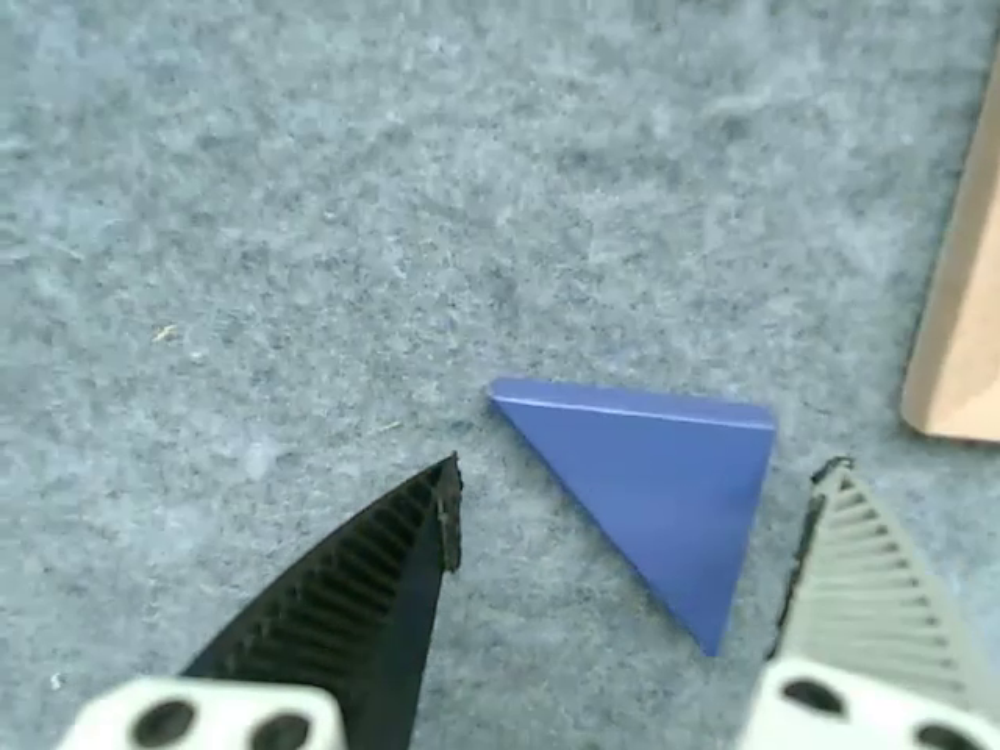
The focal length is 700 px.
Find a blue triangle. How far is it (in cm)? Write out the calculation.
Position in the image: (649, 477)
Opposite edges: (598, 523), (738, 403)
Size in the image = sqrt((738 - 598)**2 + (523 - 403)**2) = 184 px
Real size ~ 3.1 cm
Distance = focal length * real size / size in the image = 700 * 3.1 / 184 = 11.8 cm
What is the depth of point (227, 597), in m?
0.137
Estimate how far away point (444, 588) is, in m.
0.135
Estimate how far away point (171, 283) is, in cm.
11.7
